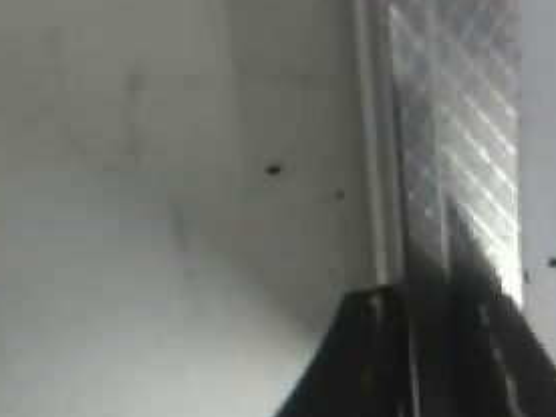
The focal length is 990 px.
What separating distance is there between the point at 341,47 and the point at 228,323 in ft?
0.123

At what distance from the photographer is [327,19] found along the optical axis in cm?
10.8

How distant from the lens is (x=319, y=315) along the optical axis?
0.407 ft

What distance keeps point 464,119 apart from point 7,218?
0.052 meters

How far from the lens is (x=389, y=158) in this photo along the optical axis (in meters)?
0.110

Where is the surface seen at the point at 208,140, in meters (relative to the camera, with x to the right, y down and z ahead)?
(-0.008, -0.008, 0.114)

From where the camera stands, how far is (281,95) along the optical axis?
0.364ft

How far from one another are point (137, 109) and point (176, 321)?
2.8cm

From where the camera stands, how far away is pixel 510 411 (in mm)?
89

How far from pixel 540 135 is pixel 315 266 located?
0.103ft

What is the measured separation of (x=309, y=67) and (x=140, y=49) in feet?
0.060

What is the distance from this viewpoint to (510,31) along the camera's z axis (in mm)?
105

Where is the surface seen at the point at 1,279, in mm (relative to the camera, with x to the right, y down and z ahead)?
(-31, 8, 119)

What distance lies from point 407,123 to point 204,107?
0.023 meters

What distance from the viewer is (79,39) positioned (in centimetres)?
10.6

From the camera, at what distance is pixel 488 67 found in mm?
106

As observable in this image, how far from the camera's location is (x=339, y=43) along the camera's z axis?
10.9cm

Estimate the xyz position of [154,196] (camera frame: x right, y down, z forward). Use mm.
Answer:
(-14, -2, 117)
